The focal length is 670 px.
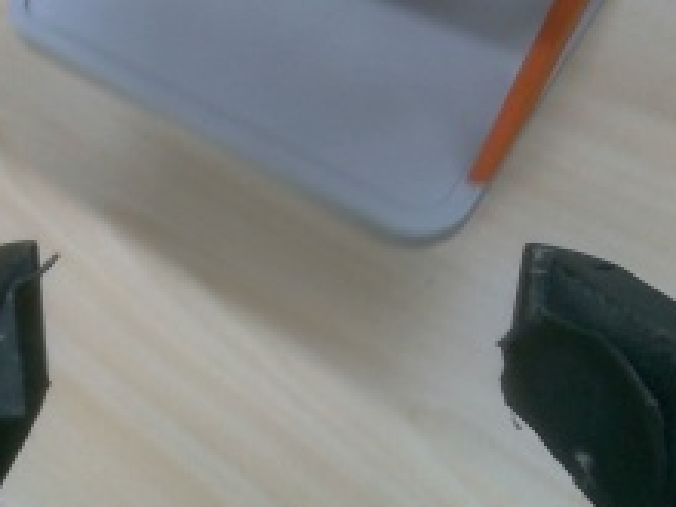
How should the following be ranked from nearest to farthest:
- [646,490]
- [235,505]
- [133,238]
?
[646,490] → [235,505] → [133,238]

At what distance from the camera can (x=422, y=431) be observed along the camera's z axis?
239 mm

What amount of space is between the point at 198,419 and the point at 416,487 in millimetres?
79

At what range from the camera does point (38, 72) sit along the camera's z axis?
0.975 ft

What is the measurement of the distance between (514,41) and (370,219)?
94mm

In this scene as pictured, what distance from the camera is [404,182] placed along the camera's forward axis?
0.862 feet

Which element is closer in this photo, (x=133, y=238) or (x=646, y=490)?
(x=646, y=490)

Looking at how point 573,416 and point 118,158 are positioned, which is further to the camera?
point 118,158

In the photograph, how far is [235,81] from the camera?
11.15 inches

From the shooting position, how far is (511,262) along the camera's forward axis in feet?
0.84

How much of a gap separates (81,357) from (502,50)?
8.15 inches

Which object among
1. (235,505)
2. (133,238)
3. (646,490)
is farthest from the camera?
(133,238)

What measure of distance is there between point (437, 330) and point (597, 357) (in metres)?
0.17

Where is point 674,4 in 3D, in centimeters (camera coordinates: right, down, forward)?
(13.0, -9.8, 28.7)

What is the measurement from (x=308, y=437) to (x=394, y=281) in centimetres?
6.5

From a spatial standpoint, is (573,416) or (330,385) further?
(330,385)

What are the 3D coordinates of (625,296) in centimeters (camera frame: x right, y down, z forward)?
(3.3, 0.5, 8.6)

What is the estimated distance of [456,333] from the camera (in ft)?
0.82

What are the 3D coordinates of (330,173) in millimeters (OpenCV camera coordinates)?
(-4, -32, 266)

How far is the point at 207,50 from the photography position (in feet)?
0.95

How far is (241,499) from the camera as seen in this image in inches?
9.17

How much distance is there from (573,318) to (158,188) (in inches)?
8.43

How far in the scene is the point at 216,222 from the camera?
267 mm
